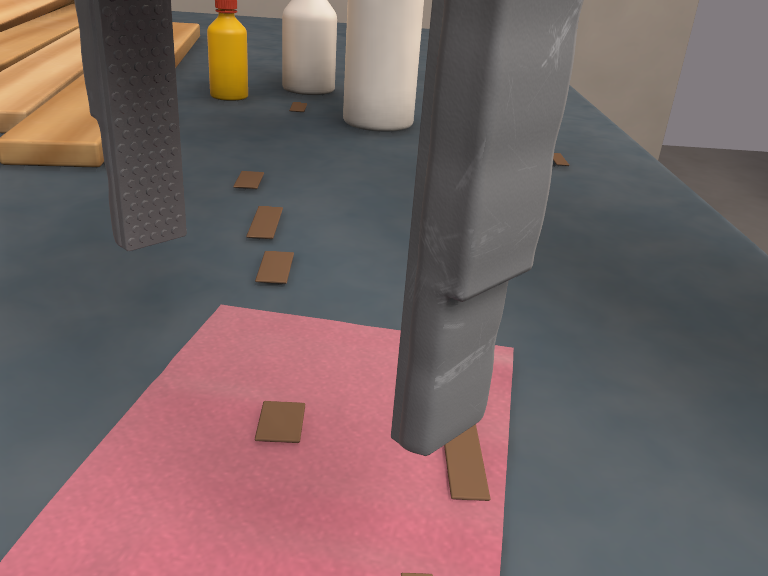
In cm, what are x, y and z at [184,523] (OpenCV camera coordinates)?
(-6.5, 7.7, 23.0)

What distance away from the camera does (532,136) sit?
5.21 inches

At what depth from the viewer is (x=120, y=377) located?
0.300 metres

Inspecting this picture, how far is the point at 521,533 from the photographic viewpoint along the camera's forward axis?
0.778 feet

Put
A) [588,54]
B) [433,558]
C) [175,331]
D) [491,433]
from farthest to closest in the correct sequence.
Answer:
[588,54] → [175,331] → [491,433] → [433,558]

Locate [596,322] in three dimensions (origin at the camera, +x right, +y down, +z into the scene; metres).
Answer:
(0.112, 0.018, 0.370)

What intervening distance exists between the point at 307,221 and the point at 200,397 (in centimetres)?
20.0

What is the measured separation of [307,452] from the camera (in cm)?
26.4

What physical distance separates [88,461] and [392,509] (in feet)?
0.362

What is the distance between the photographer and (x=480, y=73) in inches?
4.66

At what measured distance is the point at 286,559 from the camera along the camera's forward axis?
0.218 meters

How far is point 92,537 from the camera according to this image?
223 mm

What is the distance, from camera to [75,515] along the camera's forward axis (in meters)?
0.229

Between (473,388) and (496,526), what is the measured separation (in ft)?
0.304

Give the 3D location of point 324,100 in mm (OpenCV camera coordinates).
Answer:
(-65, -206, 772)

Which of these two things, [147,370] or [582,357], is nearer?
[147,370]

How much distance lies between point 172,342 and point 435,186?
0.741 feet

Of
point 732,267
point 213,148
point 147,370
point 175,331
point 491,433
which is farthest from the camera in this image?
point 213,148

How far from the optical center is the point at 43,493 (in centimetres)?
23.9

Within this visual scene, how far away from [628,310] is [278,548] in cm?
24.3

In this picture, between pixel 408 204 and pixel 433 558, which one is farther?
pixel 408 204

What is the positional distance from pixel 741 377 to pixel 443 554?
189 mm

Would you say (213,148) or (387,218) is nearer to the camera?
(387,218)
